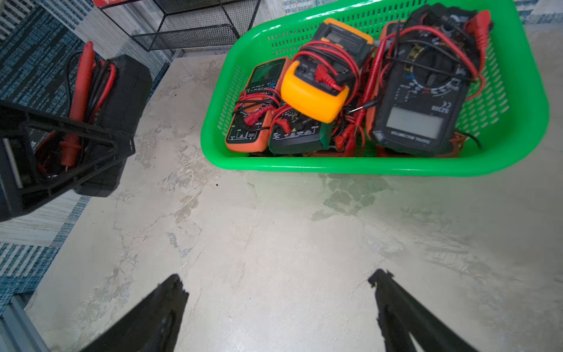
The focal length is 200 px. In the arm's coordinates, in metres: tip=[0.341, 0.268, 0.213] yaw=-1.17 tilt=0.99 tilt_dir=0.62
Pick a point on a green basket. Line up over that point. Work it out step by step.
Green basket: pixel (505, 116)
Spot straight below the gripper: (326, 288)
Error right in the picture ≈ 0.195 m
Error up in the picture ≈ 0.137 m
Picture right, in the arm's axes = (cos(yaw), sin(yaw)) = (cos(-1.17), sin(-1.17)) = (0.390, -0.921)
Picture up, in the arm's axes = (-sin(yaw), cos(yaw)) = (0.921, 0.390)
Move = error right * picture right + error up * picture up = 0.195 * (0.390, -0.921) + 0.137 * (0.921, 0.390) = (0.202, -0.126) m
Goal = tip + move = (0.341, 0.268) + (0.202, -0.126) = (0.543, 0.142) m
Distance to move = sqrt(0.202^2 + (-0.126)^2) = 0.238 m
Lined up already (within 0.02 m)? 0.238 >= 0.02, so no
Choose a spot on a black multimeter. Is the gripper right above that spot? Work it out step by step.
Black multimeter: pixel (425, 96)
Spot straight below the gripper: (326, 288)
Error right in the picture ≈ 0.120 m
Error up in the picture ≈ 0.146 m
Picture right, in the arm's axes = (cos(yaw), sin(yaw)) = (cos(-1.17), sin(-1.17)) = (0.390, -0.921)
Picture up, in the arm's axes = (-sin(yaw), cos(yaw)) = (0.921, 0.390)
Move = error right * picture right + error up * picture up = 0.120 * (0.390, -0.921) + 0.146 * (0.921, 0.390) = (0.181, -0.054) m
Goal = tip + move = (0.341, 0.268) + (0.181, -0.054) = (0.522, 0.214) m
Distance to move = sqrt(0.181^2 + (-0.054)^2) = 0.189 m
Lined up (within 0.02 m)? 0.189 >= 0.02, so no
